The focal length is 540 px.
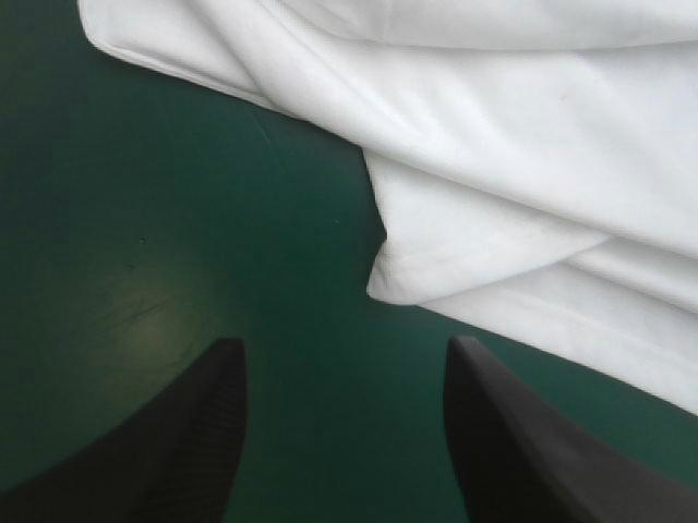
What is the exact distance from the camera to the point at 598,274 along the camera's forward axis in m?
0.242

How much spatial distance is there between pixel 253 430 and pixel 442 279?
0.389ft

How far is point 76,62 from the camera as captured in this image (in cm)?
24.7

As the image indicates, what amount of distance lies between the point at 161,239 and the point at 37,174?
0.063m

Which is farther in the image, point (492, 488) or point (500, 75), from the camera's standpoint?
point (500, 75)

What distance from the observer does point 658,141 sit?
0.238m

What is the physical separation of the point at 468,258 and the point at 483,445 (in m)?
0.145

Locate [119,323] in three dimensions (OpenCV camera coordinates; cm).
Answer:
(-10.6, 4.2, 25.7)

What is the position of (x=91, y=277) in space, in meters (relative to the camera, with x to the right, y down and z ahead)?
(-0.119, 0.020, 0.254)

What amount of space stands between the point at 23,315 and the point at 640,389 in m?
0.292

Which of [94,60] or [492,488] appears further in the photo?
[94,60]

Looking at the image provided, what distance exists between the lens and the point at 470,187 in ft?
0.766

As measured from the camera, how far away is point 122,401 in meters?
0.260

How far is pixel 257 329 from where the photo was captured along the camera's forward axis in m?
0.256

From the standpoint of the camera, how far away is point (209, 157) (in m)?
0.249

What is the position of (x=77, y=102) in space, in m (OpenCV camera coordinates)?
(-0.121, -0.060, 0.248)

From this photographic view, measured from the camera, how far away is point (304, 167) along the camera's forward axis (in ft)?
0.816

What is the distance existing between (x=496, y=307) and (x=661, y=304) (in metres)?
0.073

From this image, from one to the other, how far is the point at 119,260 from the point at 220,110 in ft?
0.278

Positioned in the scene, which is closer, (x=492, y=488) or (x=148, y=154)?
(x=492, y=488)

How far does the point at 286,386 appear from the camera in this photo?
0.259m
